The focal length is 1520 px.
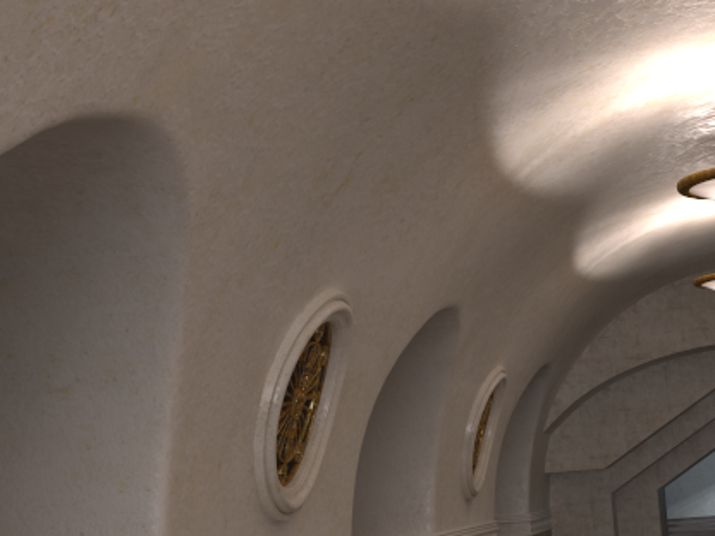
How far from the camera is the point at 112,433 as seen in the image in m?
6.53

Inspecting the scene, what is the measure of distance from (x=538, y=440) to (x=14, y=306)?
12734 millimetres

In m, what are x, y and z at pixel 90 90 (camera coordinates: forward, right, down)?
(4.78, -0.82, -0.55)

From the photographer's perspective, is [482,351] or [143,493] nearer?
[143,493]

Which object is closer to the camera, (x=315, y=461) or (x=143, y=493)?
(x=143, y=493)

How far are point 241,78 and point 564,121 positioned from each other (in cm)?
401

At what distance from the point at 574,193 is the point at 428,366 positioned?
1837mm

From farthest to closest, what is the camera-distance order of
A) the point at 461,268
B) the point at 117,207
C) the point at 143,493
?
1. the point at 461,268
2. the point at 143,493
3. the point at 117,207

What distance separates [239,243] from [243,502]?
1561mm

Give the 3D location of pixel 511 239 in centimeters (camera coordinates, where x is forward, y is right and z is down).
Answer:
(1107, 112, -21)

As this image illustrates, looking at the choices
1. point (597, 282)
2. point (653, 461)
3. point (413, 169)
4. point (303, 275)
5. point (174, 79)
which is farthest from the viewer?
point (653, 461)

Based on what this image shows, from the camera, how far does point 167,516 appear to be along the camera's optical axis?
6.52 meters

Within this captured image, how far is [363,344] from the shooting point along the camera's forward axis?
9.14 metres

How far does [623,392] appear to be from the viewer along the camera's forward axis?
19.4 meters

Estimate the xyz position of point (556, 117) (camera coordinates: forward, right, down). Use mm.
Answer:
(9080, 1193, -904)

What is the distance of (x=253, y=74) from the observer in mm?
5700

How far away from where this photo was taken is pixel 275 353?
759 cm

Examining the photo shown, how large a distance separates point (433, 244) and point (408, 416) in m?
3.09

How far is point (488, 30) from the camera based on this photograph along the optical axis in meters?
7.09

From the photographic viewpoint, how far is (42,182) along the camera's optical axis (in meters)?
5.78

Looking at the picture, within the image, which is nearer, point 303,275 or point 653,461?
point 303,275

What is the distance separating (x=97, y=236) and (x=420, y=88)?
73.6 inches

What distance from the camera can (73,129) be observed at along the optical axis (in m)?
5.30
